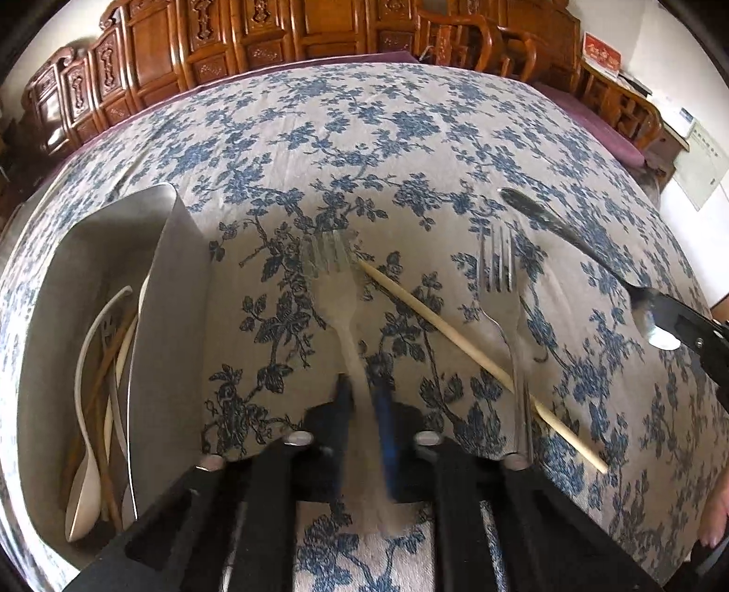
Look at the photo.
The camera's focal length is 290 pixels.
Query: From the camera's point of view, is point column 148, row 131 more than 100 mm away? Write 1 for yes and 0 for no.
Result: 1
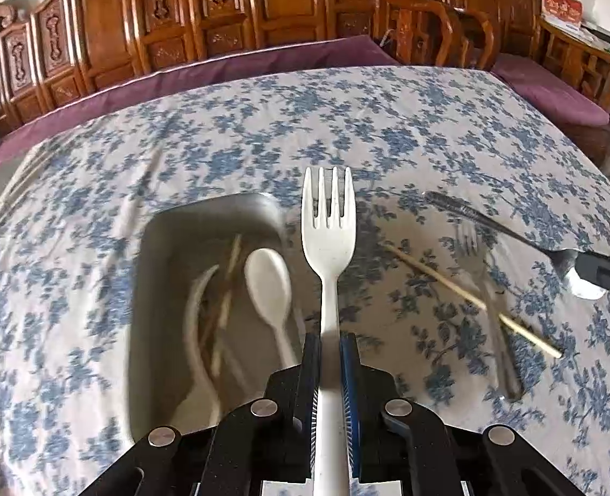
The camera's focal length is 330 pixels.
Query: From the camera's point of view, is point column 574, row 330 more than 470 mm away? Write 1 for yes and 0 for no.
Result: 0
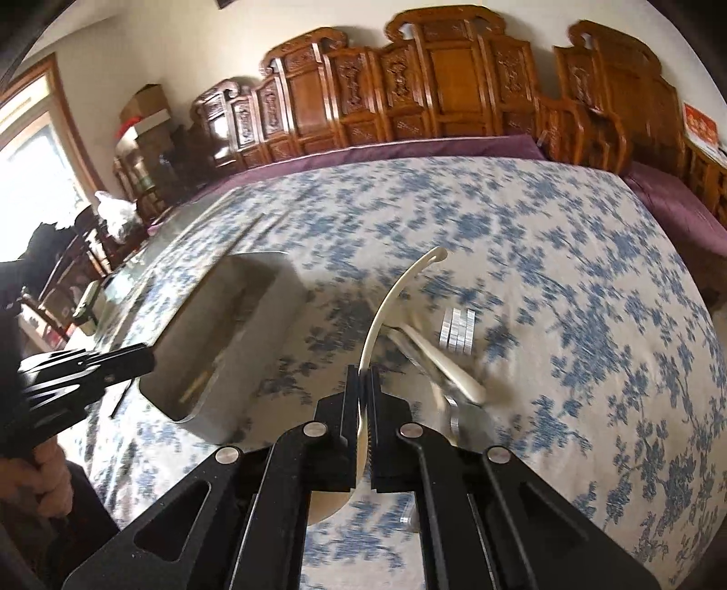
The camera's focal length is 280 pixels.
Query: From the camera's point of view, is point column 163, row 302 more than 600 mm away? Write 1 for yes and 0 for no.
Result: 0
